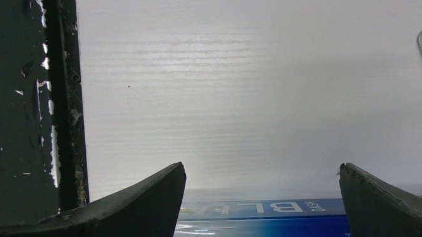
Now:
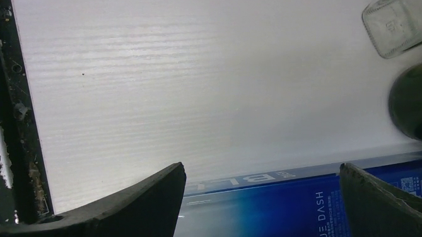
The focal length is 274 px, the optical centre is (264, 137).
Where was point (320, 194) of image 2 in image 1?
[349, 236]
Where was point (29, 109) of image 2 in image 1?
[81, 115]
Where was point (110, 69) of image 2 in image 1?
[153, 83]
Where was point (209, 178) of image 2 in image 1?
[236, 198]
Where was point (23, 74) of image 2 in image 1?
[80, 83]
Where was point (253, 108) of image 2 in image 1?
[288, 130]
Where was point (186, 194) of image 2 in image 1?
[210, 216]
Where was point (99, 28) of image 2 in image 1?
[148, 44]
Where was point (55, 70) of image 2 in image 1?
[105, 82]
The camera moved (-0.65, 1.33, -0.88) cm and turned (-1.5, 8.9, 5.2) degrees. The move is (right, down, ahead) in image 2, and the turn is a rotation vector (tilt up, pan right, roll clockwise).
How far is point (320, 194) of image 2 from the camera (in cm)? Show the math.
In image 1: (349, 236)
Lens distortion: small
Without the rotation = (349, 236) rotated by (1.5, -8.9, -5.2) degrees = (311, 219)
Disparity in y = 219 - 194 = 25 px
Pixels from centre = 219 - 137 = 82 px
Depth = (focal length * move down - pixels from centre * move ahead) / disparity = (274 * 1.33 - 82 * (-0.88)) / 25 = (364.42 - (-72.16)) / 25 = 436.58 / 25 = 17.5 cm
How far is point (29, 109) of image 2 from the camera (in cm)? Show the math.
In image 1: (81, 115)
Lens distortion: small
Without the rotation = (81, 115) rotated by (1.5, -8.9, -5.2) degrees = (9, 125)
Disparity in x = 9 - 29 = -20 px
Pixels from centre = 9 - 264 = -255 px
Depth = (focal length * move right - pixels from centre * move ahead) / disparity = (274 * (-0.65) - (-255) * (-0.88)) / (-20) = (-178.1 - 224.4) / (-20) = -402.5 / (-20) = 20.1 cm
